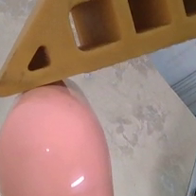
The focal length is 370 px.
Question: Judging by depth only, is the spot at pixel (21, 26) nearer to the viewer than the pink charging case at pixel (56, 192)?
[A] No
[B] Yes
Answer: A

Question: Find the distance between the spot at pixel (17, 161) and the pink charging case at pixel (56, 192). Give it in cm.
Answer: 0.8 centimetres

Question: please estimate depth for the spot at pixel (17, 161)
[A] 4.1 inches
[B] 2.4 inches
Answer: B

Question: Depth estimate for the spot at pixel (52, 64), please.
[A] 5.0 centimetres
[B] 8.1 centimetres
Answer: B

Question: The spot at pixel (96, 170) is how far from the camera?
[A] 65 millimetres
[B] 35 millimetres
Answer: A

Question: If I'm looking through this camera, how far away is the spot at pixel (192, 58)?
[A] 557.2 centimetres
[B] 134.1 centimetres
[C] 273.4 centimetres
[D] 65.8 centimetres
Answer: D

